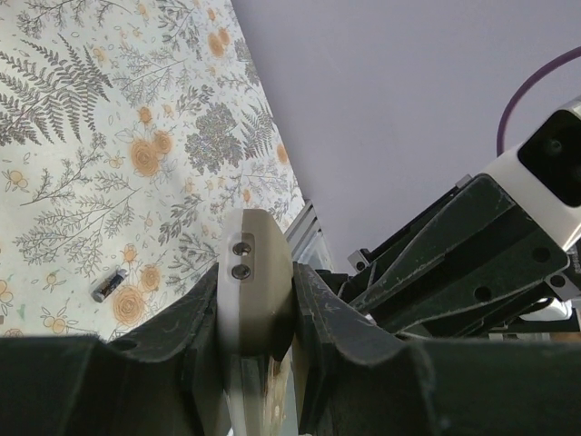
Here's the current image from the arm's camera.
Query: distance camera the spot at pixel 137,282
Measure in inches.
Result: 16.4
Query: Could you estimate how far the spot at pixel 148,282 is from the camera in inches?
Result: 16.9
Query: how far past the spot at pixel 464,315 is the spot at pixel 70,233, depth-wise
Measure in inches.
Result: 5.9
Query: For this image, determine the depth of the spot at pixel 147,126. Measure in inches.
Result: 18.5
